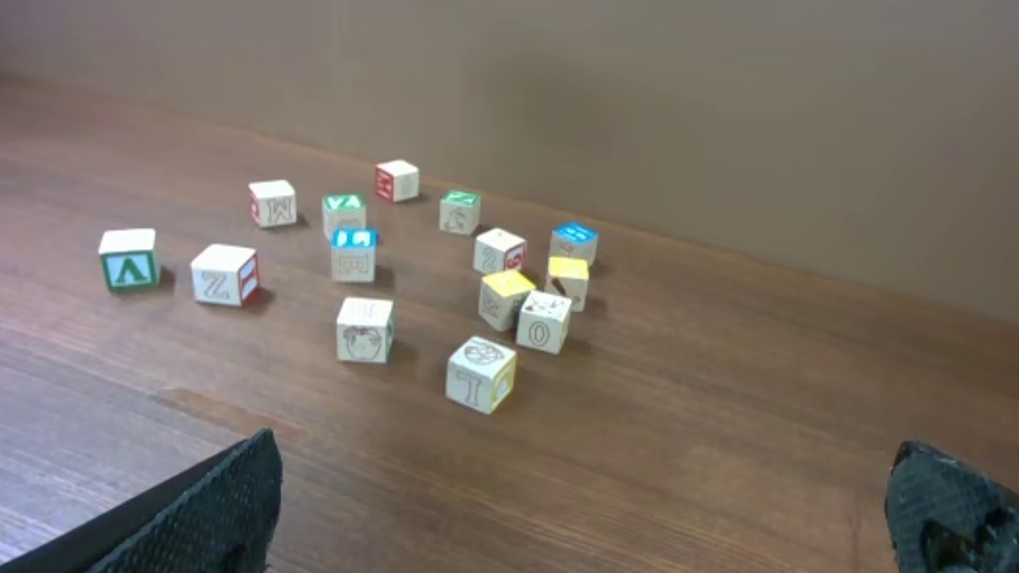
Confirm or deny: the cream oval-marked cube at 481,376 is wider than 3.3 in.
No
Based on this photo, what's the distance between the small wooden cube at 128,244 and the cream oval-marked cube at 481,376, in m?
My estimate is 0.267 m.
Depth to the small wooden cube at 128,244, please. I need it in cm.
Around 41.9 cm.
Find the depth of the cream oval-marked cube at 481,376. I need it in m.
I'd say 0.356 m.
